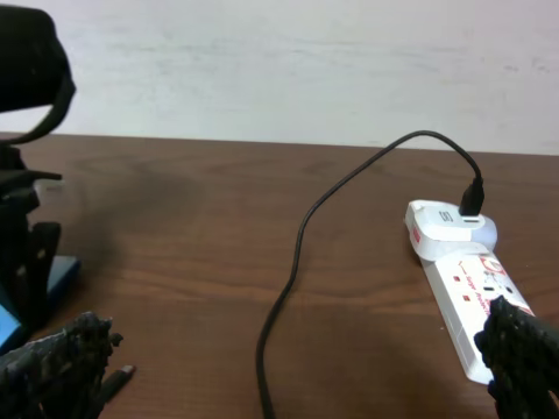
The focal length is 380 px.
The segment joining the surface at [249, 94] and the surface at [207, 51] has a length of 8.5 cm.
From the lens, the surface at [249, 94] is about 57.7 cm away.
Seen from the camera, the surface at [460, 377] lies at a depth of 26.6 cm.
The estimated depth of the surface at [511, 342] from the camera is 7.9 cm.
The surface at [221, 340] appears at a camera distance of 29.2 cm.
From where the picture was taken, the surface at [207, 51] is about 54.8 cm away.
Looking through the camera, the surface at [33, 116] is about 62.1 cm away.
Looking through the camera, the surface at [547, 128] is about 57.2 cm away.
